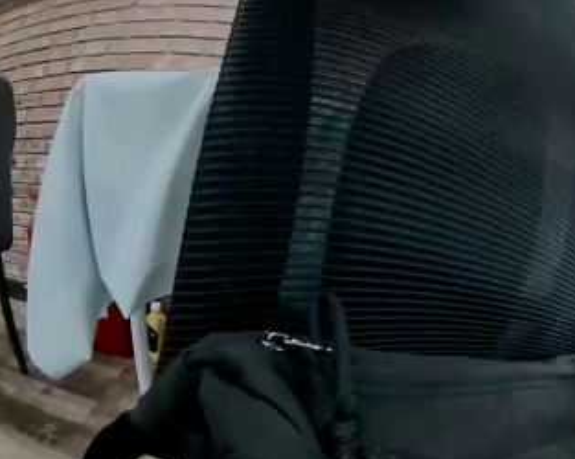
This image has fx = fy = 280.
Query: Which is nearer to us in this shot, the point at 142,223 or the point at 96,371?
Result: the point at 142,223
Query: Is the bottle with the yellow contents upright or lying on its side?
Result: Standing upright.
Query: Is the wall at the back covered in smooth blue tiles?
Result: No, the wall at the back is brick, in a pinkish-brown colour.
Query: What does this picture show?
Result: A black mesh chair back fills much of the view with black fabric in front of it, and a pale blue cloth hangs nearby in front of a brick wall.
